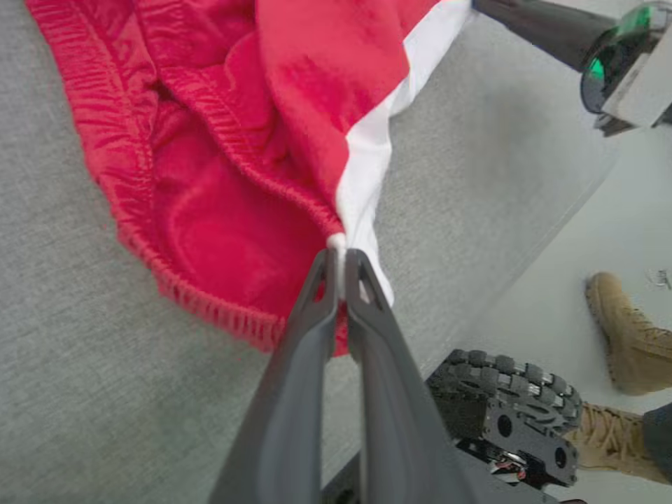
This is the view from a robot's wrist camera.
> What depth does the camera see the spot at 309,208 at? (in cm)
about 11.7 cm
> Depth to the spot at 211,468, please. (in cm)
about 11.8 cm
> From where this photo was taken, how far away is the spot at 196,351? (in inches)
about 4.7 in
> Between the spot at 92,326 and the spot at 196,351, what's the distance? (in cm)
about 3.3 cm
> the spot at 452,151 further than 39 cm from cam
nope
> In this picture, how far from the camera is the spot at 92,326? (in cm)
about 10.5 cm
